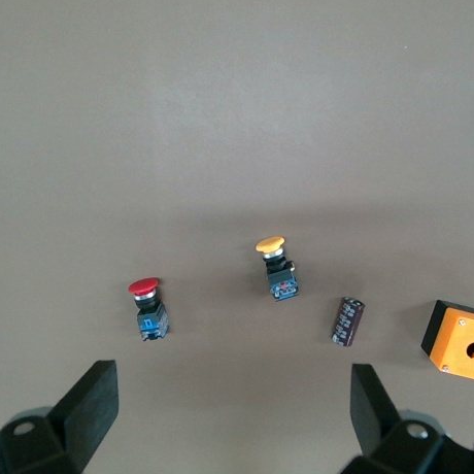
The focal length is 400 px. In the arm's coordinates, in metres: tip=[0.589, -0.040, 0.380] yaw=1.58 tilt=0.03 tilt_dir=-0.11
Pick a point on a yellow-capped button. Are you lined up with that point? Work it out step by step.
Yellow-capped button: at (272, 244)
Spot straight below the gripper: (254, 230)
Error right in the image ~ 0.024 m
Error up in the image ~ -0.015 m
Image right, in the arm's axes = (cos(yaw), sin(yaw)) = (cos(1.58), sin(1.58)) = (-0.009, 1.000)
Image up, in the arm's axes = (-sin(yaw), cos(yaw)) = (-1.000, -0.009)
Move = error right * image right + error up * image up = 0.024 * (-0.009, 1.000) + (-0.015) * (-1.000, -0.009) = (0.015, 0.024) m
New position = tip + move = (0.589, -0.040) + (0.015, 0.024) = (0.604, -0.016) m
Length of the move = sqrt(0.015**2 + 0.024**2) = 0.028 m
Lined up (within 0.02 m)? 0.028 >= 0.02, so no
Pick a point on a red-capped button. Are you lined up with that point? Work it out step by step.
Red-capped button: at (141, 288)
Spot straight below the gripper: (254, 230)
Error right in the image ~ -0.150 m
Error up in the image ~ -0.072 m
Image right, in the arm's axes = (cos(yaw), sin(yaw)) = (cos(1.58), sin(1.58)) = (-0.009, 1.000)
Image up, in the arm's axes = (-sin(yaw), cos(yaw)) = (-1.000, -0.009)
Move = error right * image right + error up * image up = -0.150 * (-0.009, 1.000) + (-0.072) * (-1.000, -0.009) = (0.073, -0.149) m
New position = tip + move = (0.589, -0.040) + (0.073, -0.149) = (0.662, -0.189) m
Length of the move = sqrt(0.073**2 + (-0.149)**2) = 0.166 m
Lined up (within 0.02 m)? 0.166 >= 0.02, so no
